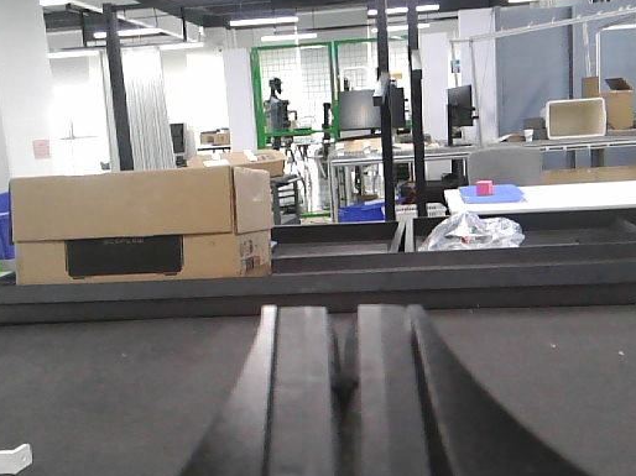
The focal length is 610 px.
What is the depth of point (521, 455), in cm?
7.3
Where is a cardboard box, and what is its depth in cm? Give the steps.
Pixel: (186, 223)
Edges: (12, 233), (271, 218)
Size in the image = √((271 − 12)² + (233 − 218)²) = 259 px
True size ≈ 51.9 cm
Depth = focal length × true size / size in the image = 610 × 51.9 / 259 = 122.2 cm
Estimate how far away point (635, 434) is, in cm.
69.3
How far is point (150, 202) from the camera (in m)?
1.215
